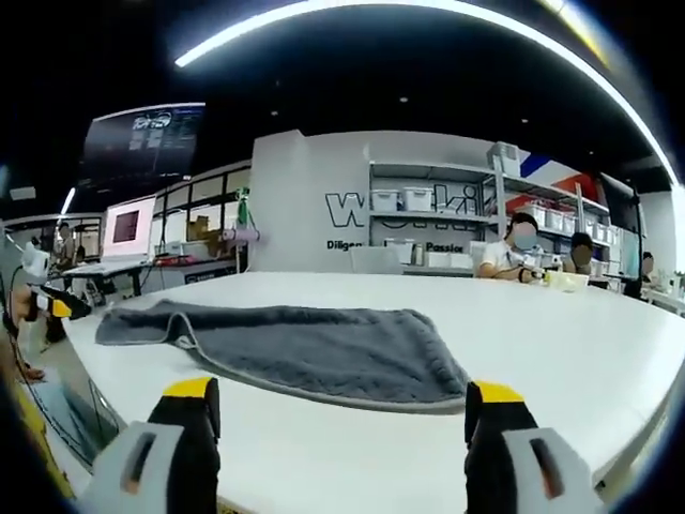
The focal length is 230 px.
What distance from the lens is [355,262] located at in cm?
165.3

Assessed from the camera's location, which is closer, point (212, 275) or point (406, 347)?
point (406, 347)

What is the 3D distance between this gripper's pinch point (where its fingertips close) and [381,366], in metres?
0.152

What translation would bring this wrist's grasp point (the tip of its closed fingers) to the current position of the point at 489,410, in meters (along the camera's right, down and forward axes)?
(0.046, -0.002, -0.064)

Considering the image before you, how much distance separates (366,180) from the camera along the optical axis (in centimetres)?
274.9

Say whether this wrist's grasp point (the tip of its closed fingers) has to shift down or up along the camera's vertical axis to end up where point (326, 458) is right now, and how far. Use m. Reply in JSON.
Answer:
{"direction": "down", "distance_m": 0.085}

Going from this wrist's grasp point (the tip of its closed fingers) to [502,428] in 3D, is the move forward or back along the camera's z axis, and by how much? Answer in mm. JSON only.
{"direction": "back", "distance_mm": 77}

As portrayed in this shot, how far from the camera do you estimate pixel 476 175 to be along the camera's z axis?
6.908 ft

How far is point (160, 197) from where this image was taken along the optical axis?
3863mm

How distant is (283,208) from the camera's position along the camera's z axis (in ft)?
9.534

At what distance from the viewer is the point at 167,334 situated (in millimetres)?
299

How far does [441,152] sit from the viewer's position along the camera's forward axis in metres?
2.525

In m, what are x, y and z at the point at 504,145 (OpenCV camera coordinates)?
(1.898, -1.559, 1.811)

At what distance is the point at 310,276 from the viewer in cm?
112.0

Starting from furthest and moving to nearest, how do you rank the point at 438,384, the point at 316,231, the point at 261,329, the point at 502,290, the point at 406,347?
the point at 316,231 > the point at 502,290 > the point at 261,329 > the point at 406,347 > the point at 438,384

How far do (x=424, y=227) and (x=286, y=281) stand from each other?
87.31 inches

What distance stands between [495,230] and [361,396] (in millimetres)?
3092

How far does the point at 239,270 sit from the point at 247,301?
2.350m

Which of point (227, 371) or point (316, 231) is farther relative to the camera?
point (316, 231)

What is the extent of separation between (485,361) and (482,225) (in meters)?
2.873

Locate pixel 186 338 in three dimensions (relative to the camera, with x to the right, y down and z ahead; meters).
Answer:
(-0.254, 0.100, 0.290)

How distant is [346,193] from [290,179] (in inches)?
31.46

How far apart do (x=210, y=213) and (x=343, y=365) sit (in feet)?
14.778

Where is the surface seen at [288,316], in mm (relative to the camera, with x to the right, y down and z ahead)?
(-106, 76, 416)

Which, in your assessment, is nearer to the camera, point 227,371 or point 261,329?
point 227,371

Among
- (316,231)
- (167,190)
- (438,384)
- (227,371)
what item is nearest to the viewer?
(438,384)

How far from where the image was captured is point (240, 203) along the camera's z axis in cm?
249.3
